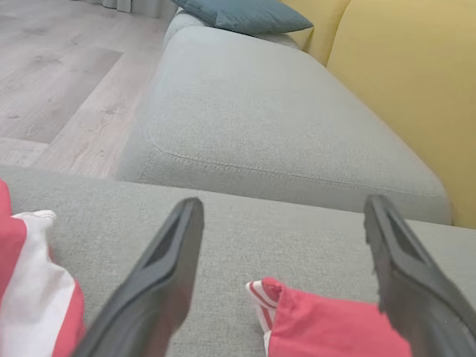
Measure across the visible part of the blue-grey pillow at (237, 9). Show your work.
True span ≈ 55.9 cm
Endpoints: (174, 3), (305, 17)
Span in the image = √((305 − 174)² + (17 − 3)²) = 132 px
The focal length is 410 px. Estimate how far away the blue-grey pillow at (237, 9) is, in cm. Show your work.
Distance from the camera = focal length × true span / span in the image = 410 × 55.9 / 132 = 173.6 cm
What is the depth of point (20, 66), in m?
1.649
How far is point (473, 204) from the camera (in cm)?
73.9
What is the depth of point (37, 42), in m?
2.024
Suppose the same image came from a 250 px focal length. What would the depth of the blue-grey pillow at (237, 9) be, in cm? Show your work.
Distance from the camera = focal length × true span / span in the image = 250 × 55.9 / 132 = 105.9 cm
